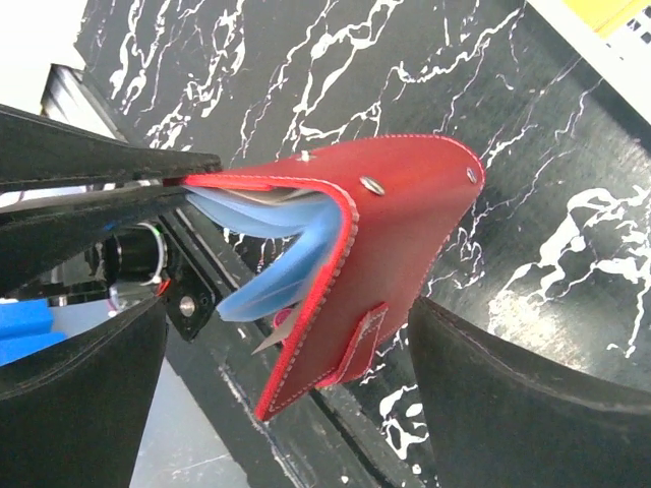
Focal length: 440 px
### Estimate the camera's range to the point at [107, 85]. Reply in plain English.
Seen from the camera, the point at [107, 85] lies at a depth of 508 millimeters.

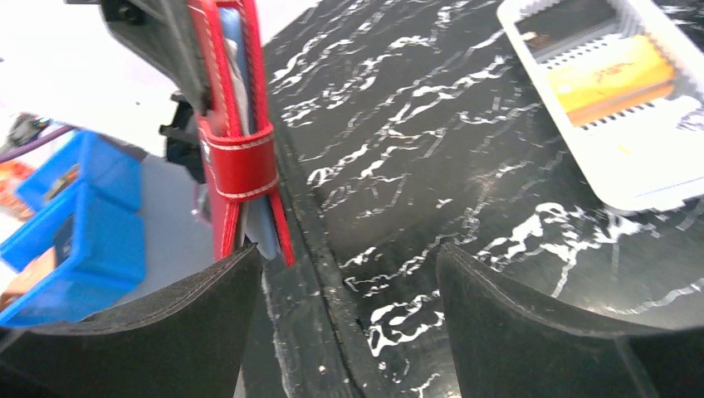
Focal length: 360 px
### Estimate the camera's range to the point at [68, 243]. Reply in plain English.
Seen from the camera, the point at [68, 243] lies at a depth of 526 millimeters.

